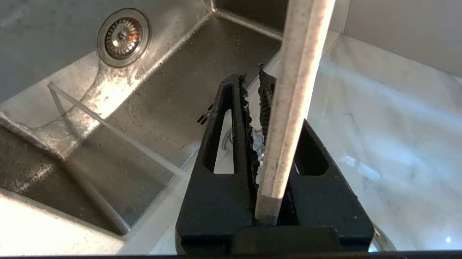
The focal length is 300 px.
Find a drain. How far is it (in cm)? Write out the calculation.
Position in the image: (124, 33)
Edges: (102, 59), (144, 16)
Size in the image = sqrt((144 - 102)^2 + (59 - 16)^2) = 60 px
True size: about 11.3 cm
Distance from the camera = focal length * true size / size in the image = 300 * 11.3 / 60 = 56.5 cm
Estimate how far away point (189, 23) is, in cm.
67.7
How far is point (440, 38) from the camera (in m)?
0.632
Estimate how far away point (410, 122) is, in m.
0.615
